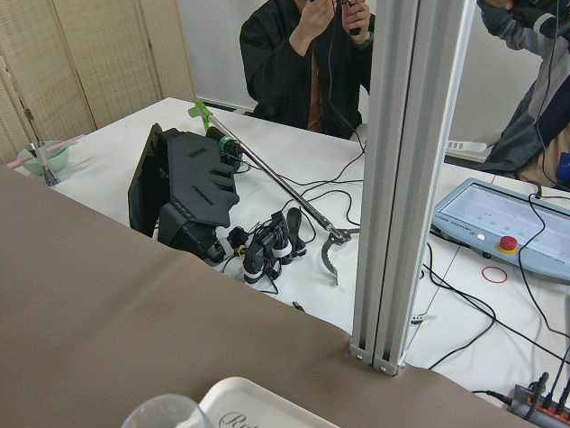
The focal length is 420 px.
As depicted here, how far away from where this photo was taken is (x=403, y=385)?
1.671 ft

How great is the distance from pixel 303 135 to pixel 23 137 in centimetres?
110.9

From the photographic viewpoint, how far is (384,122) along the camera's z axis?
13.55 inches

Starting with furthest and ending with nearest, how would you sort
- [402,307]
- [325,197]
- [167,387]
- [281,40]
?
[281,40] → [325,197] → [167,387] → [402,307]

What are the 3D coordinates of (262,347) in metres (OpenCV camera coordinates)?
(-0.031, 0.182, 0.567)

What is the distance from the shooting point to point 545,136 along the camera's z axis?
1161 mm

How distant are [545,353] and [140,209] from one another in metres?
0.760

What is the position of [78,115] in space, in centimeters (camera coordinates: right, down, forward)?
(-95.2, -45.4, 192.1)

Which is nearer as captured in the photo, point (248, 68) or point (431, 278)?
point (431, 278)

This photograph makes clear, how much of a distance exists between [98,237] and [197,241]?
0.182m

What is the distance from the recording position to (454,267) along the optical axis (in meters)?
0.810

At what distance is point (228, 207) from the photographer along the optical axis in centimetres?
86.3

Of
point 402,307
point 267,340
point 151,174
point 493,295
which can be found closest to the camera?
point 402,307

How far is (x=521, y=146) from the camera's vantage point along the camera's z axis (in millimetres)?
1247

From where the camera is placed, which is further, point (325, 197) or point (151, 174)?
point (325, 197)

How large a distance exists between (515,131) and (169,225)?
1.067 m

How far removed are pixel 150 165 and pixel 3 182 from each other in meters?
0.359

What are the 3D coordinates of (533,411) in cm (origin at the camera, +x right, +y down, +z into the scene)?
(32.3, 25.6, 53.9)

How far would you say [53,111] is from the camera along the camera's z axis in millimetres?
1736

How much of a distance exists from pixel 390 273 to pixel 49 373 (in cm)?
46.5

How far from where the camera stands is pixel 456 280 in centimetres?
78.2

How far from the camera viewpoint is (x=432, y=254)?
844mm

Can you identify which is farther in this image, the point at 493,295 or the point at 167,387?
the point at 493,295
